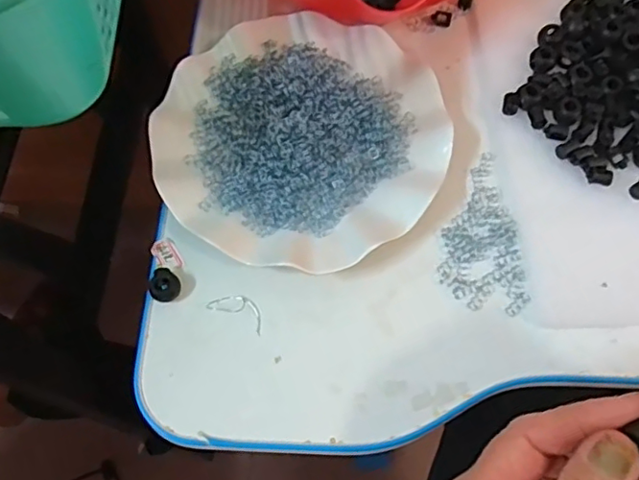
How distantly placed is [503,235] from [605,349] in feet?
0.286

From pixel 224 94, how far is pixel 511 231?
20.3 centimetres

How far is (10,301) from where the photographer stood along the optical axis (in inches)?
16.96

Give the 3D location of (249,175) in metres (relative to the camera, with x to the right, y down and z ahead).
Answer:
(-0.042, -0.039, 0.356)

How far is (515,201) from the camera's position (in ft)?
1.180

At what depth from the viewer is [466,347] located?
0.326 m

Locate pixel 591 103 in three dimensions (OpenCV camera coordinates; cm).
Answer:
(17.6, -8.8, 37.3)

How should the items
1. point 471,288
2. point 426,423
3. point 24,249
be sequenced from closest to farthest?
point 426,423 → point 471,288 → point 24,249

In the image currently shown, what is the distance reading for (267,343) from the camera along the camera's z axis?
32.9cm

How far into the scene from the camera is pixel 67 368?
1.509ft

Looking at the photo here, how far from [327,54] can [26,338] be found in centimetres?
30.6

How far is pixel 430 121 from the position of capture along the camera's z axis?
0.369 m

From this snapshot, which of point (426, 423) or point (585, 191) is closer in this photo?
point (426, 423)

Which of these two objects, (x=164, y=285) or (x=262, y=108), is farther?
(x=262, y=108)

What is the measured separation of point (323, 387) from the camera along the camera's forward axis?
1.045 feet

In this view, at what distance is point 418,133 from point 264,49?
4.83 inches

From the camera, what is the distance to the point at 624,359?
321mm

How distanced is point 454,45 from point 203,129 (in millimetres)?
191

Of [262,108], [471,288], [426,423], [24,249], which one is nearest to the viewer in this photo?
[426,423]

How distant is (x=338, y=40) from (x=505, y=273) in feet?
0.642

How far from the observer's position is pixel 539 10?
1.381 feet

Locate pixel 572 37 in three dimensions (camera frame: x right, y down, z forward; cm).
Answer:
(17.3, -13.8, 39.7)

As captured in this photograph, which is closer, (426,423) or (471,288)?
(426,423)
